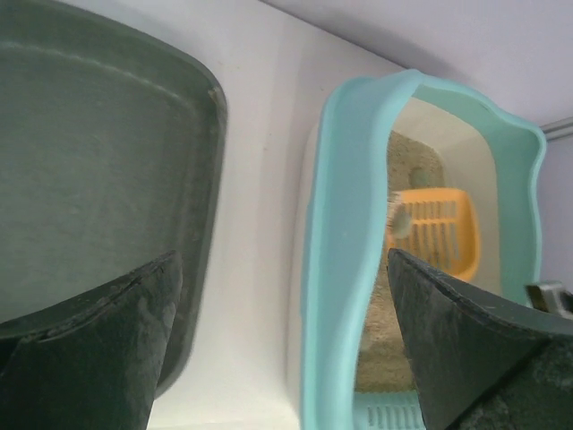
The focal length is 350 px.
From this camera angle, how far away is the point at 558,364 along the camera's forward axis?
5.6 cm

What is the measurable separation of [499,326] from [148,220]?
36.7 cm

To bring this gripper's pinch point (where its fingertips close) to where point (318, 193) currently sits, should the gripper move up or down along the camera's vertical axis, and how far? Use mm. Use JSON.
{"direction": "up", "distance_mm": 43}

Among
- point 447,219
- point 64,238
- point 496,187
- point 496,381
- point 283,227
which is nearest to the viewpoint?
point 496,381

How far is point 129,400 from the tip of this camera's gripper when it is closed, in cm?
7.5

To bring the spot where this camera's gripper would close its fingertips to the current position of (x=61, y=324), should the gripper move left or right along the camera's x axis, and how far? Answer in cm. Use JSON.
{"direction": "left", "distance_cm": 4.8}

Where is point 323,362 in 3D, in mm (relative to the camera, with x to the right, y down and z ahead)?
(34, 144, 341)

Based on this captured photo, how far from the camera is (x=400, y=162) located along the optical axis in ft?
1.814

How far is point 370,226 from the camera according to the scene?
12.97 inches

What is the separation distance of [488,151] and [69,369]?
59.3 centimetres

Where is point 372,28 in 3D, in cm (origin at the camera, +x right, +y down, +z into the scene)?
(12.5, -28.3, 52.3)

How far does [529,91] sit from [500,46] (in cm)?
15.7

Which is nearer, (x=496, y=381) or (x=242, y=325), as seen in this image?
(x=496, y=381)

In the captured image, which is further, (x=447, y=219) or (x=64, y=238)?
(x=447, y=219)

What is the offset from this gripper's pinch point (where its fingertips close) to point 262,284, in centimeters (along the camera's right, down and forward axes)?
(-3.1, 6.7, 28.5)

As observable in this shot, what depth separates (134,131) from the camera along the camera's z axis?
38.5 cm

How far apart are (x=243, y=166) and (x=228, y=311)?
0.587ft

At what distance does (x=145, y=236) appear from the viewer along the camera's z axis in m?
0.377

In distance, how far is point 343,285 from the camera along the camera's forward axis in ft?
1.113

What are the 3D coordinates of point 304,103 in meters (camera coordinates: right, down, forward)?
(0.022, -0.160, 0.497)

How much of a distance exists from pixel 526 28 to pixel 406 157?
239mm

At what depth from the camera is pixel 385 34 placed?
1.747ft

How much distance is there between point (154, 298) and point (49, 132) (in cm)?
32.1

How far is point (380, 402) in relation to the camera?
0.386 metres

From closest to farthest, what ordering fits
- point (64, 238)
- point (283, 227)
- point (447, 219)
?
point (64, 238), point (447, 219), point (283, 227)

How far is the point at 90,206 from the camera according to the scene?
357mm
